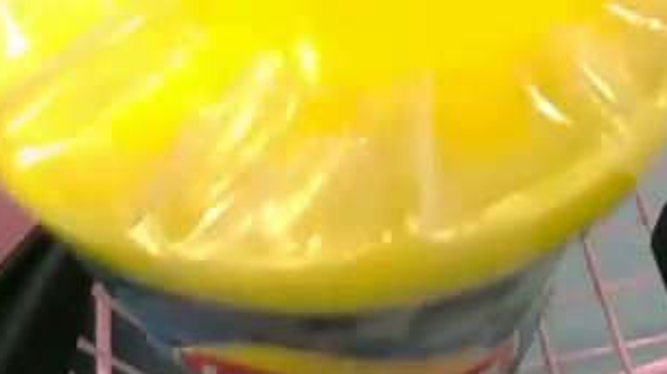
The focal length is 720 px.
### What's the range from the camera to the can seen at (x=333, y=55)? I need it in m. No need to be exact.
The camera is 0.06 metres from the can seen at (x=333, y=55).

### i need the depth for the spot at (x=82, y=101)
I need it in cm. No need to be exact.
The spot at (x=82, y=101) sits about 6 centimetres away.

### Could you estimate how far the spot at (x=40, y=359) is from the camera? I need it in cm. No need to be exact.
It's roughly 9 centimetres from the lens.

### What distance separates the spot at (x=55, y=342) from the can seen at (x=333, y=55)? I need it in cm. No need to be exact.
7 centimetres

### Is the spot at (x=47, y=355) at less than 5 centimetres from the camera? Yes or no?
no

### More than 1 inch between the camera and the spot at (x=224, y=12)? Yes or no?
yes

